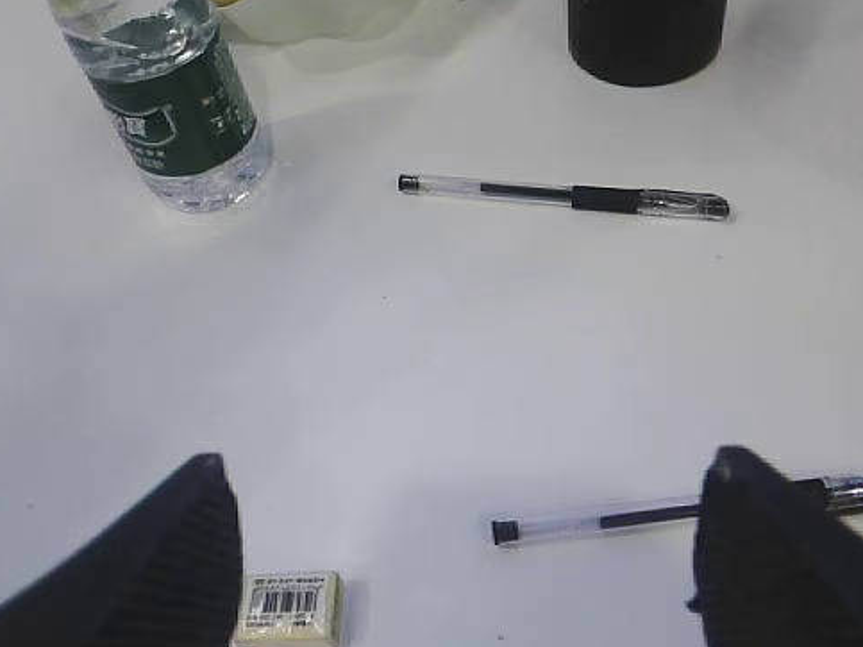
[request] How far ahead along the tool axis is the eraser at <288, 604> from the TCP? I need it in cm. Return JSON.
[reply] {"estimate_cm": 12.0}
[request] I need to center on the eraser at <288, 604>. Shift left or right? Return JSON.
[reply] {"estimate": "left"}
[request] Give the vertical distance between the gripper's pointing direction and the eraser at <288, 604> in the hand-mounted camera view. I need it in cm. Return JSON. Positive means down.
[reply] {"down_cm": 13.8}
